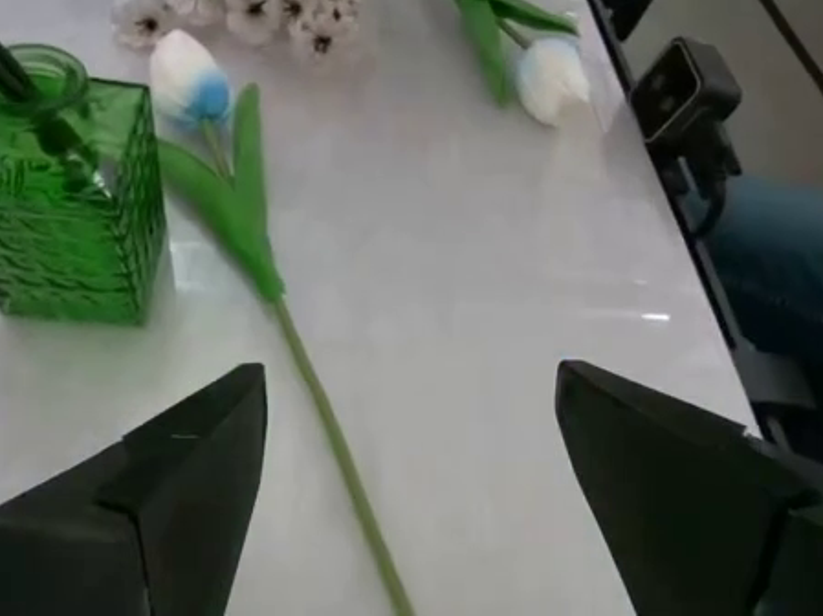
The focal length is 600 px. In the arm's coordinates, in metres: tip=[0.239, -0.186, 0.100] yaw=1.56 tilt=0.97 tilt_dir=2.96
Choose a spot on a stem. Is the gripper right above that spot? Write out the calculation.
Stem: at (301, 351)
Going straight down, the gripper lands at: (301, 531)
Error right in the image ≈ -0.005 m
Error up in the image ≈ 0.067 m
Image right, in the arm's axes = (cos(yaw), sin(yaw)) = (cos(1.56), sin(1.56)) = (0.011, 1.000)
Image up, in the arm's axes = (-sin(yaw), cos(yaw)) = (-1.000, 0.011)
Move = error right × image right + error up × image up = -0.005 × (0.011, 1.000) + 0.067 × (-1.000, 0.011) = (-0.067, -0.004) m
New position = tip + move = (0.239, -0.186) + (-0.067, -0.004) = (0.172, -0.190) m
Distance to move = √((-0.067)² + (-0.004)²) = 0.067 m
Lined up (within 0.02 m)? 0.067 ≥ 0.02, so no
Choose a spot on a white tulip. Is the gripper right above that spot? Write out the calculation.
White tulip: at (550, 74)
Going straight down, the gripper lands at: (301, 531)
Error right in the image ≈ 0.118 m
Error up in the image ≈ 0.235 m
Image right, in the arm's axes = (cos(yaw), sin(yaw)) = (cos(1.56), sin(1.56)) = (0.011, 1.000)
Image up, in the arm's axes = (-sin(yaw), cos(yaw)) = (-1.000, 0.011)
Move = error right × image right + error up × image up = 0.118 × (0.011, 1.000) + 0.235 × (-1.000, 0.011) = (-0.234, 0.121) m
New position = tip + move = (0.239, -0.186) + (-0.234, 0.121) = (0.005, -0.065) m
Distance to move = √((-0.234)² + 0.121²) = 0.263 m
Lined up (within 0.02 m)? 0.263 ≥ 0.02, so no
